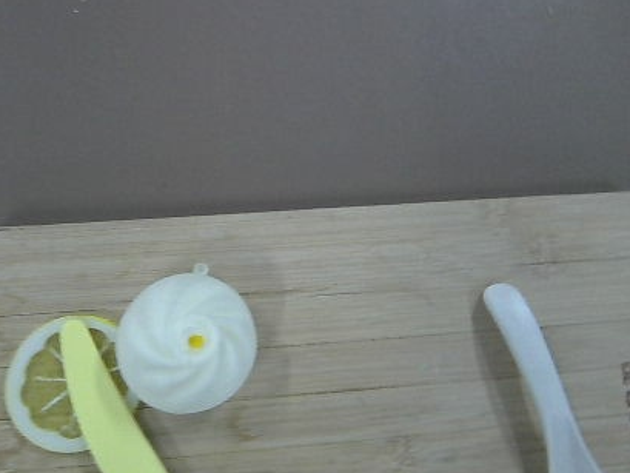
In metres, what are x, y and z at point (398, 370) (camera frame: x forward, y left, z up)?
(0.347, -0.039, -0.064)

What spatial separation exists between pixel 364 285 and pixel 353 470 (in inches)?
3.37

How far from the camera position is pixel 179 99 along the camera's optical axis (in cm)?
35.6

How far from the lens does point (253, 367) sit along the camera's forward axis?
332 mm

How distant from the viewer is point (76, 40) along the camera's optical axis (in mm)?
350

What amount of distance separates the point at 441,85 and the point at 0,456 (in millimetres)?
281

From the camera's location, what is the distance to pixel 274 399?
13.09 inches

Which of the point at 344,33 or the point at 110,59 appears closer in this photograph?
the point at 110,59

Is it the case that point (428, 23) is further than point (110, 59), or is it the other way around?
point (428, 23)

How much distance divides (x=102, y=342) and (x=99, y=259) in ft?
0.125

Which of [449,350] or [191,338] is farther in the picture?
[449,350]

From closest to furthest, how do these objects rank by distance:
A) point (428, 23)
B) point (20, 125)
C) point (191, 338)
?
point (191, 338) < point (20, 125) < point (428, 23)

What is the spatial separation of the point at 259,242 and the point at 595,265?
0.564 ft

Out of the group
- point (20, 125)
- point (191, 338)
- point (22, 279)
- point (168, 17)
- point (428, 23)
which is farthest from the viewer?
point (428, 23)

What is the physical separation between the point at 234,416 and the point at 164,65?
0.176 meters

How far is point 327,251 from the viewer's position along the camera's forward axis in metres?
0.348

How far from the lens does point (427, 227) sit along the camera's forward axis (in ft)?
1.182

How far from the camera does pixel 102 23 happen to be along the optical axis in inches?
13.92

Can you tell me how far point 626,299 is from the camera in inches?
14.77

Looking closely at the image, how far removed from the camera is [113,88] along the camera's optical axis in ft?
1.148

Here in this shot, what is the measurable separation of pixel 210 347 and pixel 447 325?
125 mm

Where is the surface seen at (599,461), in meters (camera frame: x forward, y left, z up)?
(0.360, -0.137, -0.109)

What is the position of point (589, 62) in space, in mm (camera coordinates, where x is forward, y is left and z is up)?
(405, -151, 96)
